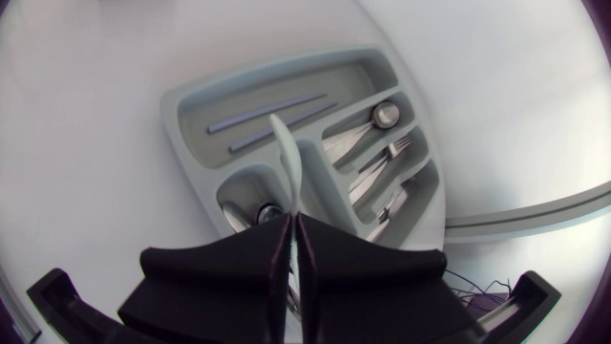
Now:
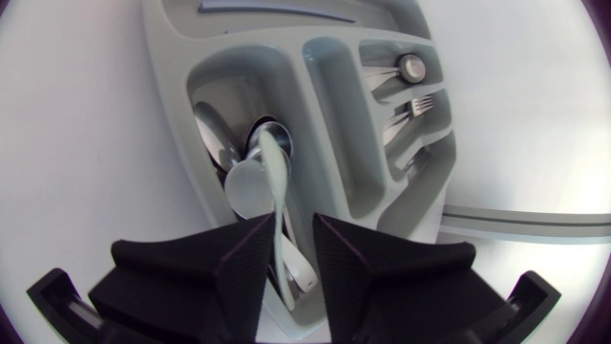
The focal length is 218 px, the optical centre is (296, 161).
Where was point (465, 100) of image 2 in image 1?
[452, 116]
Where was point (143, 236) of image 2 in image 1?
hidden
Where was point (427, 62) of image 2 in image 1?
[399, 104]
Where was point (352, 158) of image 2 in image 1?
[331, 213]
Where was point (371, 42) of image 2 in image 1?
[335, 124]
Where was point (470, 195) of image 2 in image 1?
[477, 201]
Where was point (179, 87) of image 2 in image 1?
[213, 200]
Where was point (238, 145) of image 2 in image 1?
[251, 222]
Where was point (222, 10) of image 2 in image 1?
[224, 128]
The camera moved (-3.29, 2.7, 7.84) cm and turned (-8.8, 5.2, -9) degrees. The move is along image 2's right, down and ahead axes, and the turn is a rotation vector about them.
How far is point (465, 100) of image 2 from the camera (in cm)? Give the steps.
Same point in image 1: (452, 116)
Lens distortion: too large to triangulate
Estimated depth ≈ 44.5 cm
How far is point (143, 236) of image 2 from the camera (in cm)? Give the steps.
Same point in image 1: hidden, so can't triangulate
Estimated depth ≈ 9.6 cm
